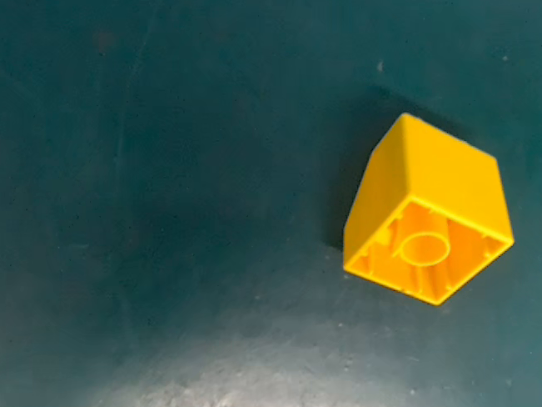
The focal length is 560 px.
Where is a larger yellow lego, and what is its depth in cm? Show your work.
Position in the image: (428, 230)
Endpoints: (406, 293), (463, 142)
Span in pixels = sqrt((463 - 406)^2 + (293 - 142)^2) = 161 px
Actual span ≈ 4.1 cm
Distance = focal length * actual span / span in pixels = 560 * 4.1 / 161 = 14.3 cm
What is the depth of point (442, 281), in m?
0.15
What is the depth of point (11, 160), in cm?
13.1
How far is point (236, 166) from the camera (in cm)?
14.7
